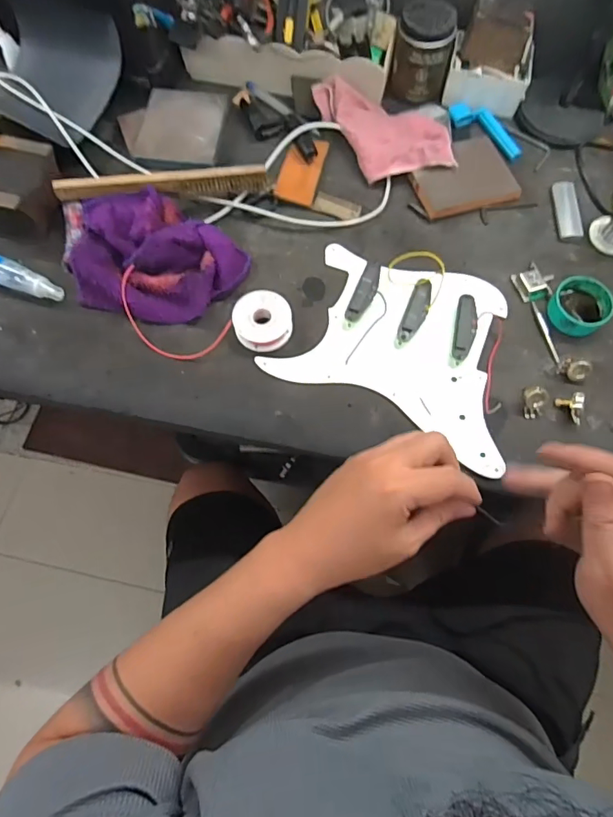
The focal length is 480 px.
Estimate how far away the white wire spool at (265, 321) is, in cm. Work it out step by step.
Edge pixels: (261, 290), (261, 353)
Real size ≈ 6.8 cm
Size in pixels = 353 − 290 = 63 px
Depth = focal length × real size / size in pixels = 480 × 6.8 / 63 = 51.8 cm
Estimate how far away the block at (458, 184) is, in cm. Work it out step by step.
Edge pixels: (413, 192), (508, 166)
Real size ≈ 12.2 cm
Size in pixels = √((508 − 413)² + (192 − 166)²) = 98 px
Depth = focal length × real size / size in pixels = 480 × 12.2 / 98 = 59.8 cm
